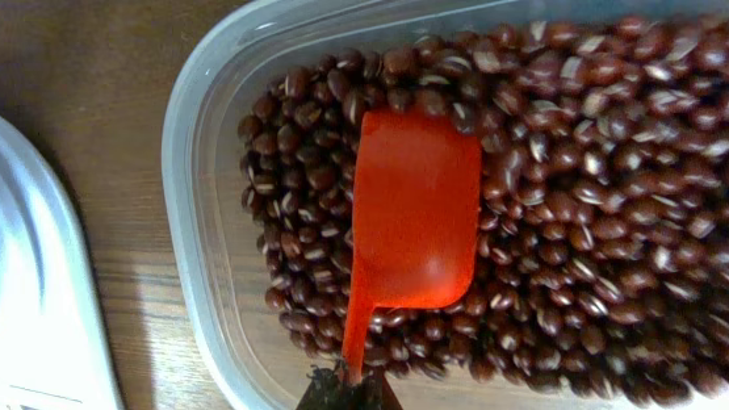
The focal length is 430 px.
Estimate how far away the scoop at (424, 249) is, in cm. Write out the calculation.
Physical size ≈ 3.0 cm
Endpoints: (354, 245), (474, 253)
Size in the image = √((474 - 354)² + (253 - 245)²) = 120 px
Distance from the camera = focal length · physical size / size in the image = 430 · 3.0 / 120 = 10.8 cm
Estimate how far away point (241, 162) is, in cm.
11.9
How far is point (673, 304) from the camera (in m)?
0.104
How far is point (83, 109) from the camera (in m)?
0.212
